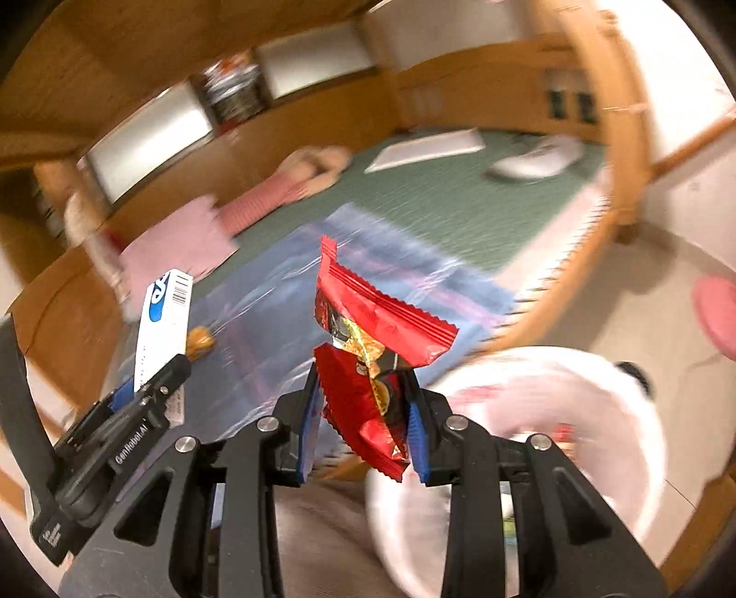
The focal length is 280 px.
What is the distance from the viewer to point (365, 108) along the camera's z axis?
1.500m

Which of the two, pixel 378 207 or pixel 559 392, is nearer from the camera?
pixel 559 392

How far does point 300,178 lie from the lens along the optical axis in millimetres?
1185

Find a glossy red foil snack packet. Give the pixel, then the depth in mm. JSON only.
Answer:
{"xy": [368, 349], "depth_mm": 98}

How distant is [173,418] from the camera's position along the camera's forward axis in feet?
0.466

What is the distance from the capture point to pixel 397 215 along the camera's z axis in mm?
728

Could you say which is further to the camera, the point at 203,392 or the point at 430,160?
the point at 430,160

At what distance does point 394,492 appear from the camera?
0.221 meters

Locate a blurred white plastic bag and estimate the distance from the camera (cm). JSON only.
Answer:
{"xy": [552, 414], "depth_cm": 27.6}

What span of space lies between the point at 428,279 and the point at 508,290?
0.142 m

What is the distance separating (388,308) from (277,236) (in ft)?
3.028

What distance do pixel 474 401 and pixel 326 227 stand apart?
663 mm

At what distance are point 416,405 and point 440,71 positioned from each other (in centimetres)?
163.1

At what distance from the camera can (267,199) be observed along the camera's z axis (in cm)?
117.3

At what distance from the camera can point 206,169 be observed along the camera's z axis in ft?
4.120

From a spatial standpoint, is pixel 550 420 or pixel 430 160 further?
pixel 430 160

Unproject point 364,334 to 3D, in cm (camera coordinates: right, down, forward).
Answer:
(-0.1, 1.3, 9.9)

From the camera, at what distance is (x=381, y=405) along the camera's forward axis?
0.104 m

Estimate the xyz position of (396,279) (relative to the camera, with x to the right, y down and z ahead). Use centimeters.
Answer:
(5.6, -3.4, 52.0)
